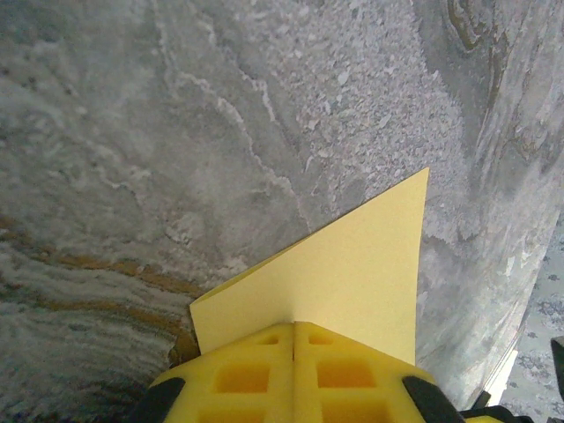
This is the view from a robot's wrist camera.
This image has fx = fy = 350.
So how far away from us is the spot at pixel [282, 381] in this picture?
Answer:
around 62 mm
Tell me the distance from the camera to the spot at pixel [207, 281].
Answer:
around 68 mm
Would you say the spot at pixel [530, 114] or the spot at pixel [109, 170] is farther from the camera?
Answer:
the spot at pixel [530, 114]
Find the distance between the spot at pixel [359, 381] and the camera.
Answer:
around 71 mm
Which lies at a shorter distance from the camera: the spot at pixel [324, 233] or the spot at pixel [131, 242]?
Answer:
the spot at pixel [131, 242]
